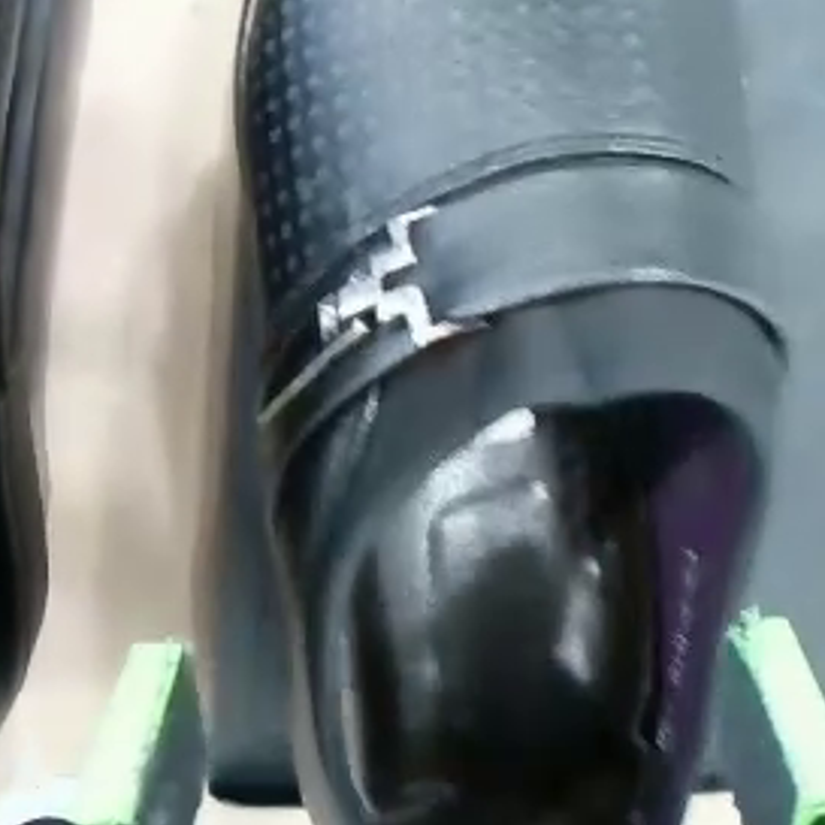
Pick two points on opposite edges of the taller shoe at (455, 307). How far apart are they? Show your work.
Physical span ≈ 7.5 cm
Opposite edges: (266, 321), (757, 286)
Span in pixels = √((757 − 266)² + (321 − 286)²) = 492 px
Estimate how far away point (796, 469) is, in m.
0.258
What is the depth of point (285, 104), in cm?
17.7
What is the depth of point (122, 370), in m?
0.306
